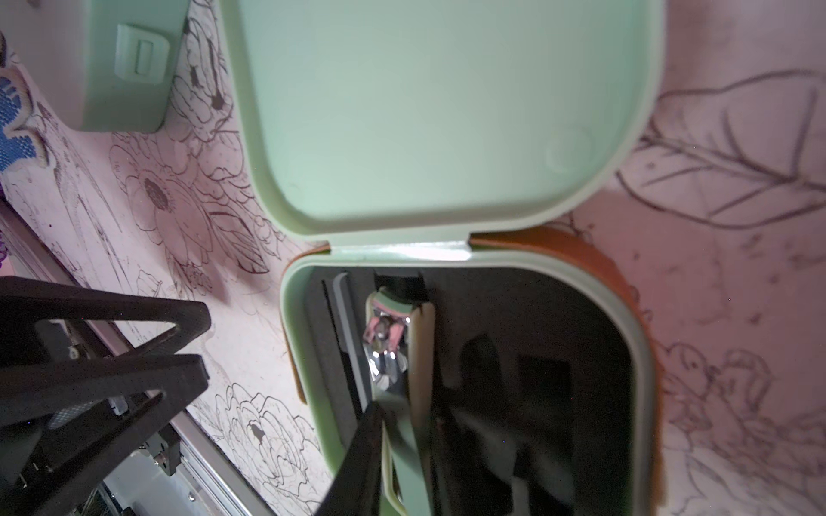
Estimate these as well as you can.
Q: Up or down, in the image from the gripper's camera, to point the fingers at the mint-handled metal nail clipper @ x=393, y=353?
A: Up.
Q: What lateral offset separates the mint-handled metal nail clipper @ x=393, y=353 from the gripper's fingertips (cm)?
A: 0.4cm left.
